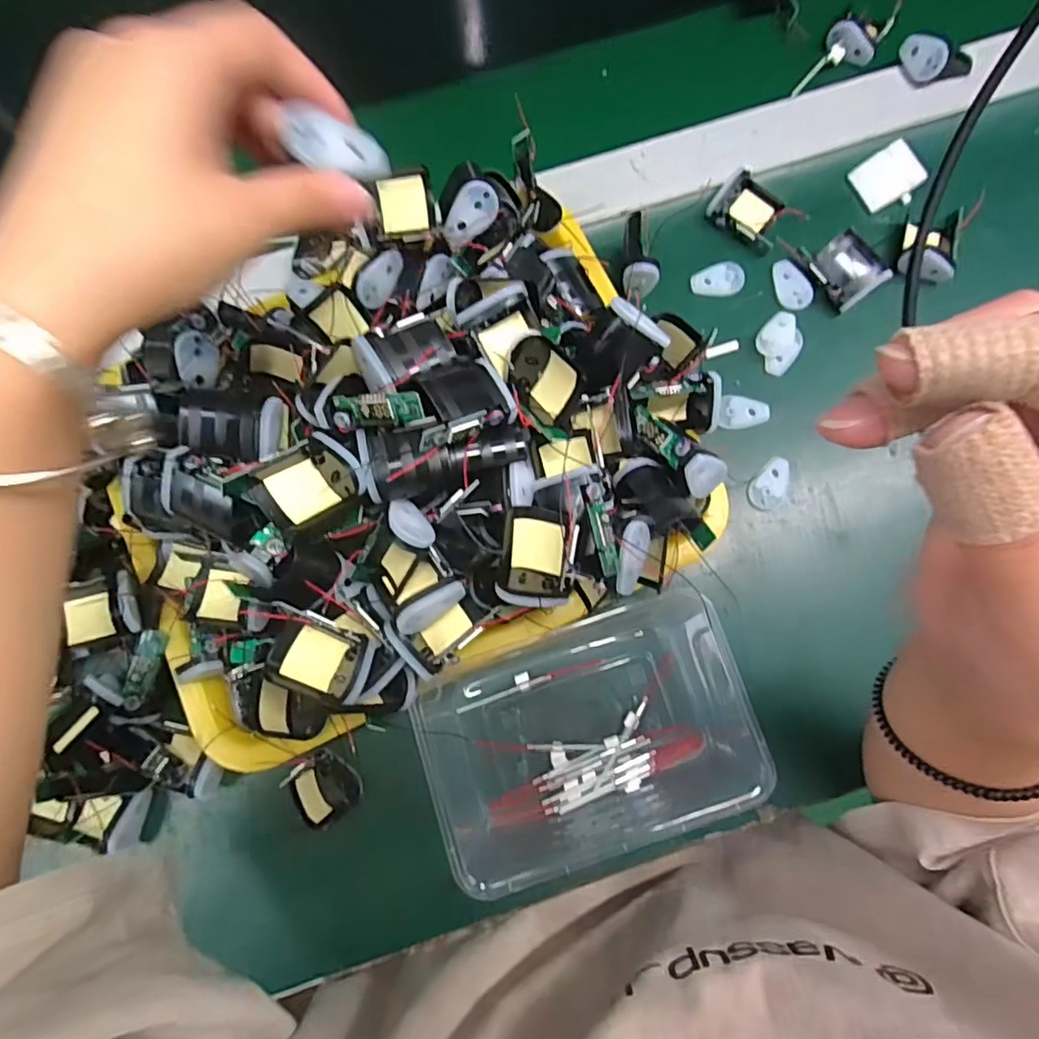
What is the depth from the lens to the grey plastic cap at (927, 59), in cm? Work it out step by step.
Opposite edges: (920, 32), (920, 86)
True size parallel to the image plane ~ 3.8 cm
Apparent size = 86 - 32 = 54 px
Focal length ~ 580 px
Depth = focal length * true size / apparent size = 580 * 3.8 / 54 = 40.8 cm
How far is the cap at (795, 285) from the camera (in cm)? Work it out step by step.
Opposite edges: (789, 260), (789, 311)
True size parallel to the image plane ~ 3.5 cm
Apparent size = 311 - 260 = 51 px
Depth = focal length * true size / apparent size = 580 * 3.5 / 51 = 39.8 cm
